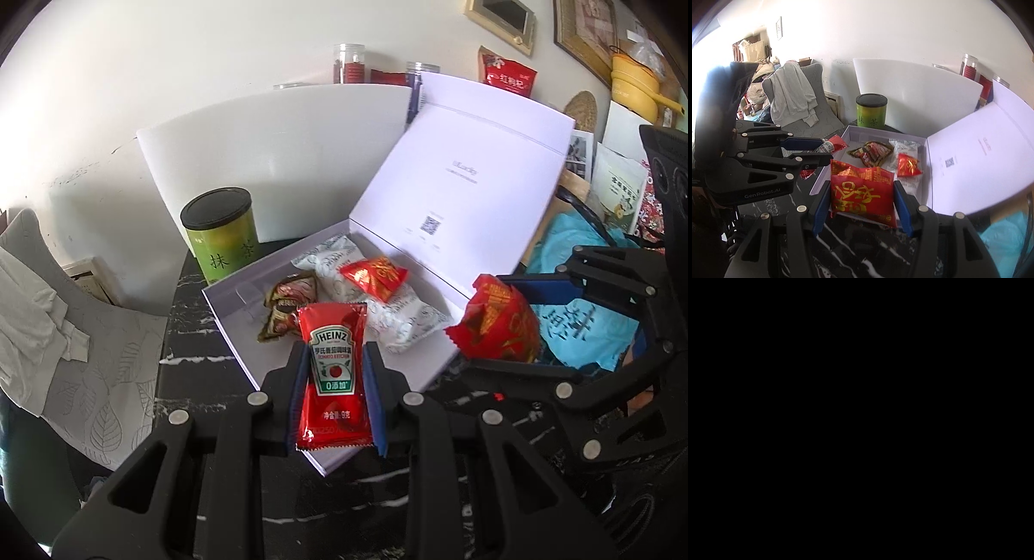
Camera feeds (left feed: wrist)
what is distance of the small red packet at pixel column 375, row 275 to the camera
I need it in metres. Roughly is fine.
About 0.28 m.
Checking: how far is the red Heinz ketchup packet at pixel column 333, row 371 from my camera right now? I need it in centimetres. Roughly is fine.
About 12 cm.
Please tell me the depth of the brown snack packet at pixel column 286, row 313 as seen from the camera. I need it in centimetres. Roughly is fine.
About 26 cm.
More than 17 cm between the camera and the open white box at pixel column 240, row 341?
Yep.
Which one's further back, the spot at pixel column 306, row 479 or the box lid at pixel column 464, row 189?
The box lid at pixel column 464, row 189.
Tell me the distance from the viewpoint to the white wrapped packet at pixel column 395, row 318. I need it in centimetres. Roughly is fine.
About 26 cm.
